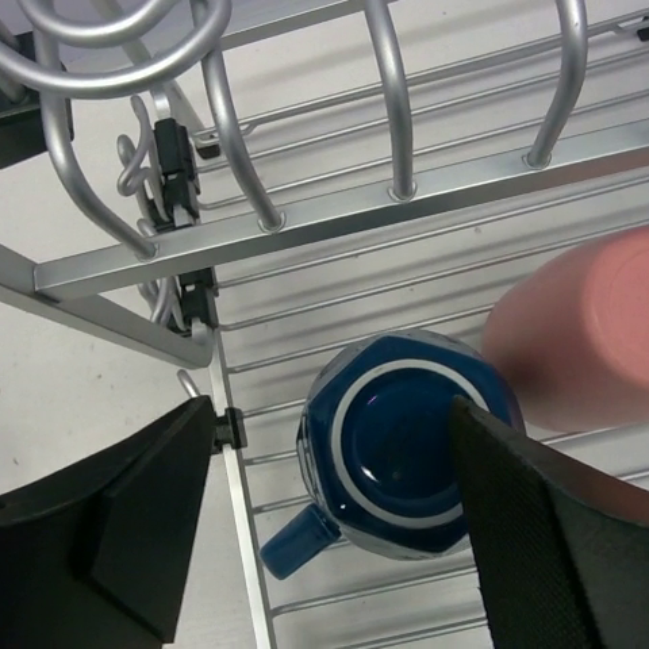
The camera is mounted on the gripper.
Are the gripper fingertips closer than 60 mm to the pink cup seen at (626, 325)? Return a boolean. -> False
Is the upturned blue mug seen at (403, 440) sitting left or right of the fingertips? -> Right.
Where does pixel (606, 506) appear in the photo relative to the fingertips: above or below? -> Below.
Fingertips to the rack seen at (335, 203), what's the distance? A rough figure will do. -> 0.06 m.
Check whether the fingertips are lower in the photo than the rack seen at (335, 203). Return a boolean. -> True.
